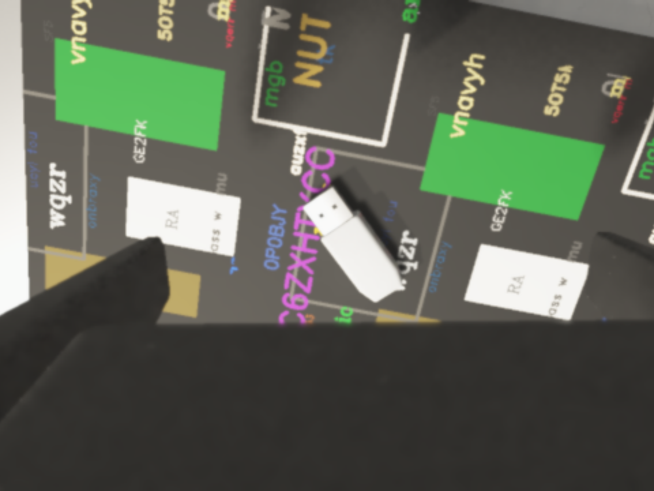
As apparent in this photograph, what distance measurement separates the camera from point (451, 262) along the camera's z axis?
18.5 centimetres

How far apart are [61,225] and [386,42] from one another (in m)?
0.127

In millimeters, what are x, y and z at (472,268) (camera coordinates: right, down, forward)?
(51, 8, 185)

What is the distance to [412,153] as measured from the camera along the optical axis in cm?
17.2

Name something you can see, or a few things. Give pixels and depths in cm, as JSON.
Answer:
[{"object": "plug", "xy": [354, 244], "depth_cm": 17.7}, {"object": "book", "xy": [399, 134], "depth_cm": 17.0}]

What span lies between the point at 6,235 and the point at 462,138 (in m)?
0.173

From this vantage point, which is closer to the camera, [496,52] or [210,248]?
[496,52]

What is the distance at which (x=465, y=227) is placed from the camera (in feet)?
0.590

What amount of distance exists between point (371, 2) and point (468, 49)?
0.106 feet

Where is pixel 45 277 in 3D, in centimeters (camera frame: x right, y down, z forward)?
(-10.3, 1.2, 19.8)

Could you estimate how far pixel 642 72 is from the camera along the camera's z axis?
159 mm

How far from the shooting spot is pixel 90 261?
0.636 feet

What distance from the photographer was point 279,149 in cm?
17.5

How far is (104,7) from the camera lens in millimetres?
164

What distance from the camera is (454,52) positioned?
16.1 centimetres

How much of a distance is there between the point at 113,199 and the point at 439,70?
11.7 centimetres
